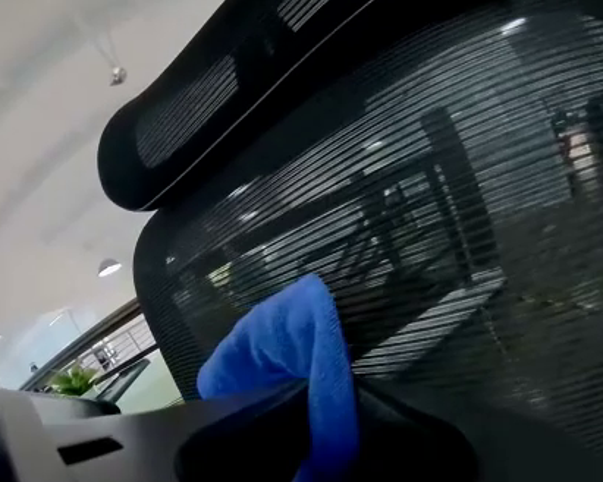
In this picture, how far from the camera is the bunched blue cloth located at (288, 336), in cm? Leave out the unit.
=> 9.8
As seen in the photo, which lies farther from the camera: the spot at pixel (192, 265) or the spot at pixel (345, 274)?
=> spot at pixel (192, 265)
How far away from the viewer does the spot at pixel (383, 81) sit, in cm? Leave out the unit.
=> 10.0
The spot at pixel (348, 144): more than 8.5 centimetres from the lens or not? True or false?
=> True
What's the camera's distance to the spot at pixel (266, 279), in cm? Leave out the unit.
=> 14.6
